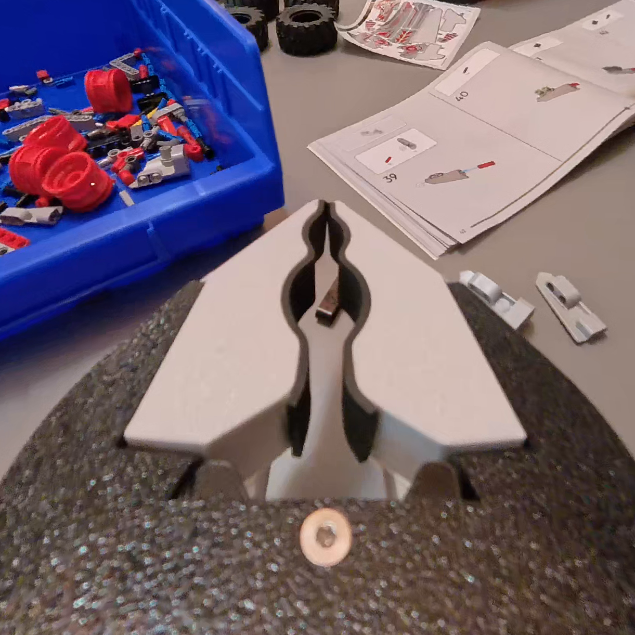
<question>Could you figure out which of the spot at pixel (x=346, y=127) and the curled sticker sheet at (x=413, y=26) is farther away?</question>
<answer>the curled sticker sheet at (x=413, y=26)</answer>
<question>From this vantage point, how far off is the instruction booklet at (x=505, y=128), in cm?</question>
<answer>25.9 centimeters</answer>
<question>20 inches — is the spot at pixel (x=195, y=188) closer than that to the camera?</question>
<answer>yes</answer>
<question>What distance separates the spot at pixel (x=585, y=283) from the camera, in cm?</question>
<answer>20.2 centimeters</answer>
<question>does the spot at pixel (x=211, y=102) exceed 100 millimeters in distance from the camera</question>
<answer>yes</answer>
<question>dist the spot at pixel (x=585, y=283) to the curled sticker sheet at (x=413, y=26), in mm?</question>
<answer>310 millimeters</answer>
